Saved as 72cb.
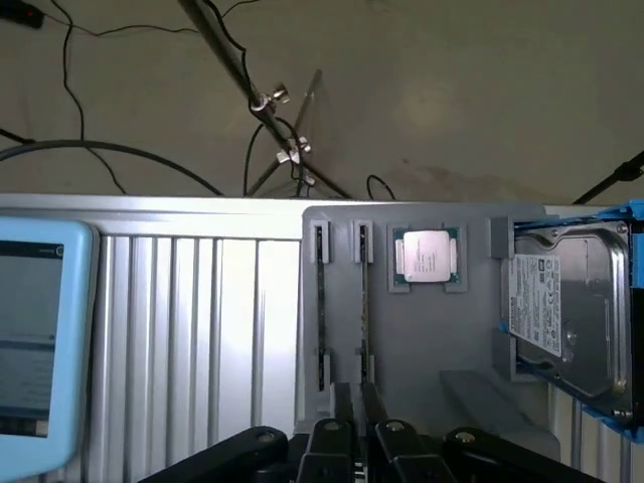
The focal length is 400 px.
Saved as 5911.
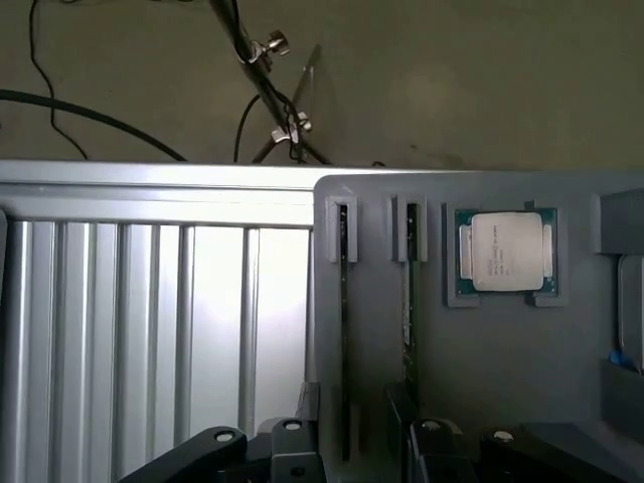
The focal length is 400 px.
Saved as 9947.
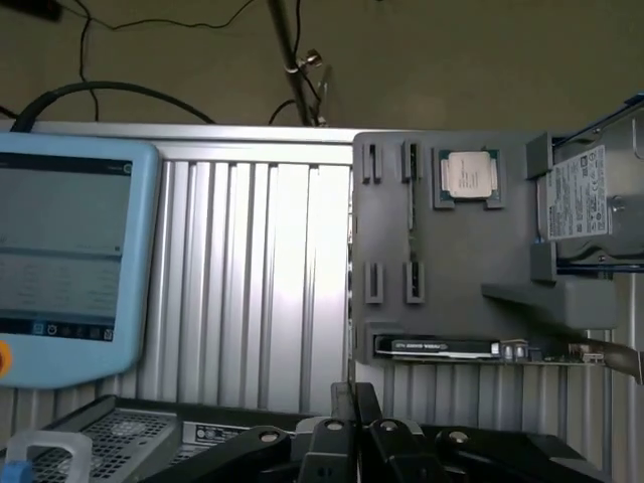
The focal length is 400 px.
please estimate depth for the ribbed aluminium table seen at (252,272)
15.0 inches
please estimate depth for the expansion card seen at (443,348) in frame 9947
11.4 inches
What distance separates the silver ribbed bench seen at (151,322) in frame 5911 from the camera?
9.6 inches
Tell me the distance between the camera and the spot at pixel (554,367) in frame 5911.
8.8 inches
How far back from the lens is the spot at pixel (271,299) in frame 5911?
9.4 inches
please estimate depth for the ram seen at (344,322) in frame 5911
9.0 inches
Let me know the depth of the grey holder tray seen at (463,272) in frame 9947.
14.4 inches
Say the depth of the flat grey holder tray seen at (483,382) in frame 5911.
8.9 inches
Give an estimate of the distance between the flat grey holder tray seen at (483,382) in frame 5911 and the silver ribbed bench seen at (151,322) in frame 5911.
7.9 inches
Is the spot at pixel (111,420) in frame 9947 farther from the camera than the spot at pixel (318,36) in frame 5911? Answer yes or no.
no
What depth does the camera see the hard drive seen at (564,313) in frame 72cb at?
9.2 inches
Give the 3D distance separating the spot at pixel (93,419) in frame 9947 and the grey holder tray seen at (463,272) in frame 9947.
14.0 inches
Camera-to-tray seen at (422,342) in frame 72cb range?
13.4 inches
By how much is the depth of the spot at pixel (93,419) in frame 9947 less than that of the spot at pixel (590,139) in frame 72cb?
33.7 inches
